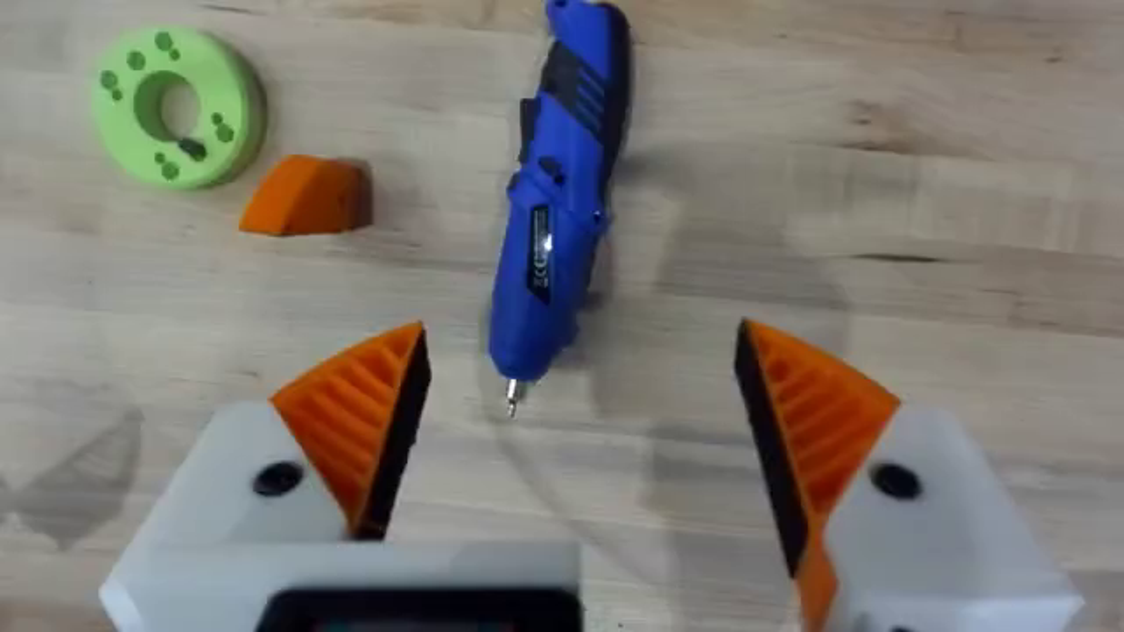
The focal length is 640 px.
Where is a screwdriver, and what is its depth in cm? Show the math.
Pixel: (552, 192)
Edge pixels: (508, 201), (608, 217)
Span in pixels = √((608 - 508)² + (217 - 201)²) = 101 px
Physical span ≈ 5.4 cm
Depth = focal length × physical span / span in pixels = 640 × 5.4 / 101 = 34.2 cm
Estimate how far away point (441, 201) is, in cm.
37.3
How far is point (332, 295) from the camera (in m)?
0.384
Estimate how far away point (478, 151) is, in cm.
36.8
